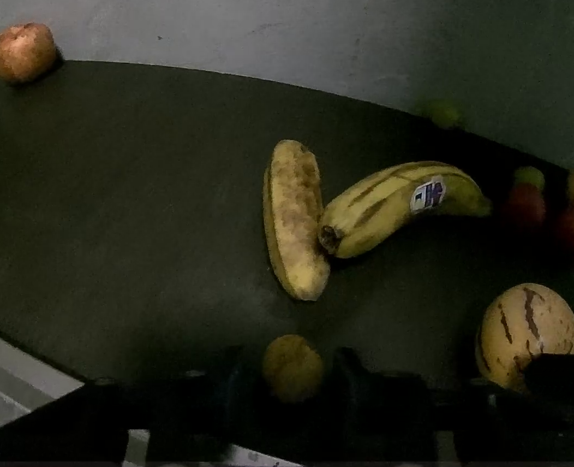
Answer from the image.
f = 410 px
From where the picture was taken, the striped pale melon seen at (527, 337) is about 13.8 cm away.
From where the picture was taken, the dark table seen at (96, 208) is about 22.0 cm away.
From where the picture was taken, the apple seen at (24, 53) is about 28.1 cm away.
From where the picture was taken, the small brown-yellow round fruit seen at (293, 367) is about 14.1 cm away.
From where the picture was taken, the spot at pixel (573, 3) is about 20.8 cm away.
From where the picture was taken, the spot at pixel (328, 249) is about 17.2 cm away.
